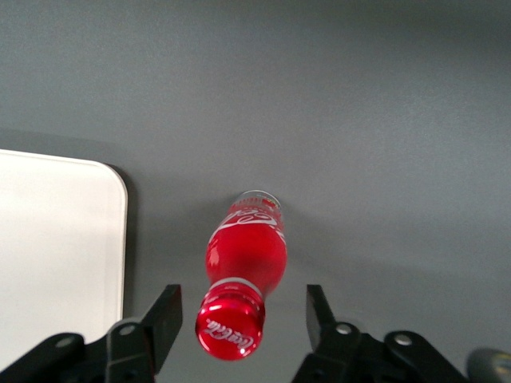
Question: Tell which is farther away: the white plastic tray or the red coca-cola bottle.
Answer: white plastic tray

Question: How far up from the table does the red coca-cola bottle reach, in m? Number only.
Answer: 0.176

